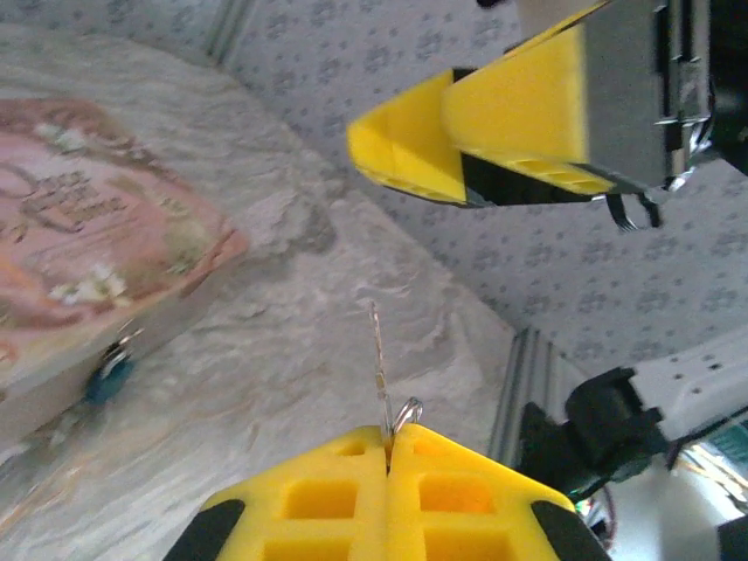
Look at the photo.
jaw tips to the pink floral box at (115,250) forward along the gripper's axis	17.9cm.
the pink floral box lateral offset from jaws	Left: 15.7cm.
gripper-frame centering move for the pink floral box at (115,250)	Left: 15.7cm; down: 3.1cm.
